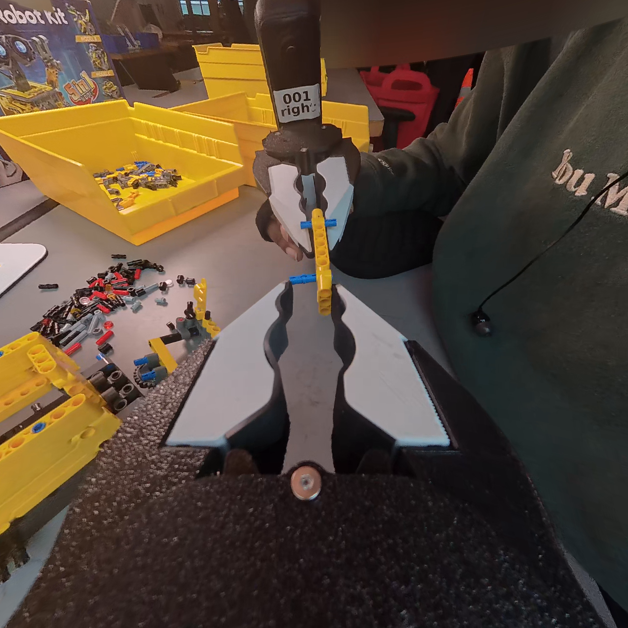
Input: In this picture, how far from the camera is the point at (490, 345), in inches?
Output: 8.0 inches.
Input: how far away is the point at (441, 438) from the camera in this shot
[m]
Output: 0.064 meters.
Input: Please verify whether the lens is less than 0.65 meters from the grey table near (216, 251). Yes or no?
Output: Yes.
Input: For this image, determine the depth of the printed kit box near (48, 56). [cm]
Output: 44.3 centimeters.
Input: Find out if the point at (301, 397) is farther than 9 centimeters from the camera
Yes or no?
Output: Yes.
